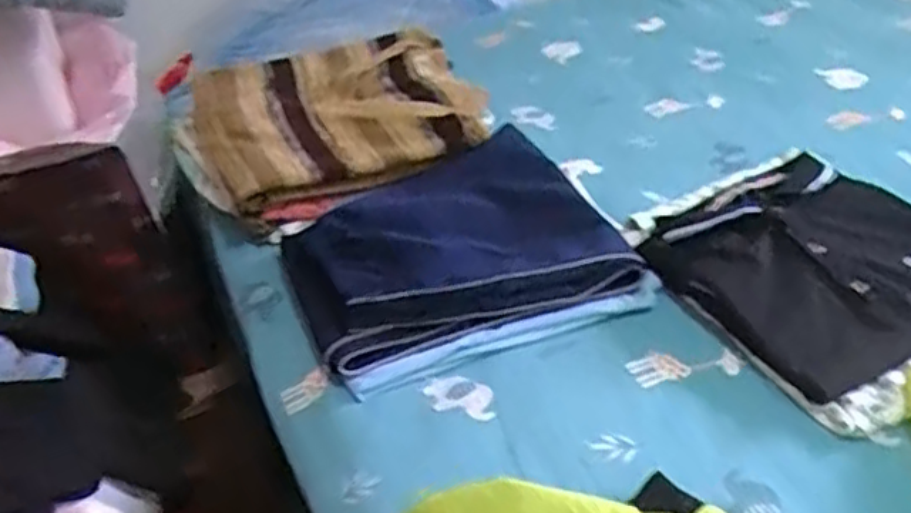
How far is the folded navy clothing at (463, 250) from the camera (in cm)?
81.5
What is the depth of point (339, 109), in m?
0.882
